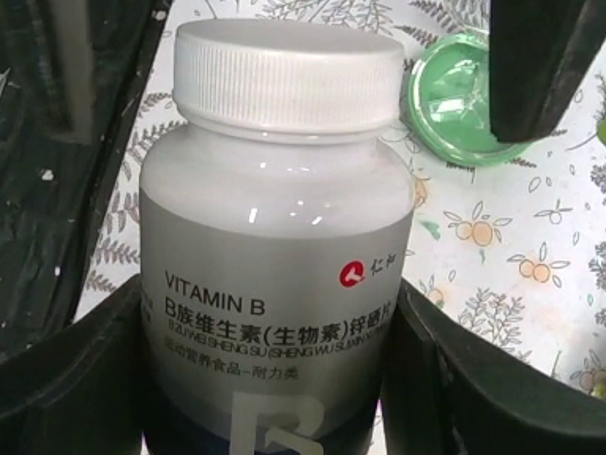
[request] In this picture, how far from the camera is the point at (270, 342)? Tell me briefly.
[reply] The camera is 4.0in from the point at (270, 342).
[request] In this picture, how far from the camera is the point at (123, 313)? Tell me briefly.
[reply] The camera is 4.4in from the point at (123, 313).
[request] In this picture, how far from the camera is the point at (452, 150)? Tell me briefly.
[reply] The camera is 12.8in from the point at (452, 150).
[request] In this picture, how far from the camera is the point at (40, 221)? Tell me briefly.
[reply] The camera is 12.7in from the point at (40, 221).
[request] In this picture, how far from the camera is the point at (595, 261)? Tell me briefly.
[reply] The camera is 13.2in from the point at (595, 261).
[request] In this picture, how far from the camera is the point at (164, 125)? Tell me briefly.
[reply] The camera is 13.1in from the point at (164, 125).
